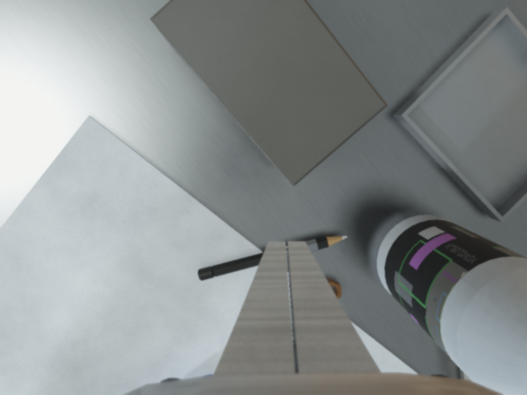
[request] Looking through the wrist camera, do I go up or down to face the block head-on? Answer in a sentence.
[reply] To line up on the block, the camera view shows the gripper should go up.
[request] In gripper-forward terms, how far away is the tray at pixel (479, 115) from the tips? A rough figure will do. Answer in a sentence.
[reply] The remaining forward travel before the fingers are even with the tray at pixel (479, 115) is 18 cm.
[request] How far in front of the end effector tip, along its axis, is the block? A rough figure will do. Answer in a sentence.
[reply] The block lies ahead of the gripper tips, along the gripper axis, by 9 cm.
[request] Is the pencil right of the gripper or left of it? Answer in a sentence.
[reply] Compared with the jaws, the pencil is off to the left.
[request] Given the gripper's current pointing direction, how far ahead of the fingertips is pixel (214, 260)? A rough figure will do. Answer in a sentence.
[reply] In the gripper's forward direction, the gap from the tips to pixel (214, 260) measures 14 cm.
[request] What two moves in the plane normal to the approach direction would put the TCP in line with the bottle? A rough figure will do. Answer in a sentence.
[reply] Depth aside, aligning with the bottle needs a move of 8 cm to the right and 5 cm down.
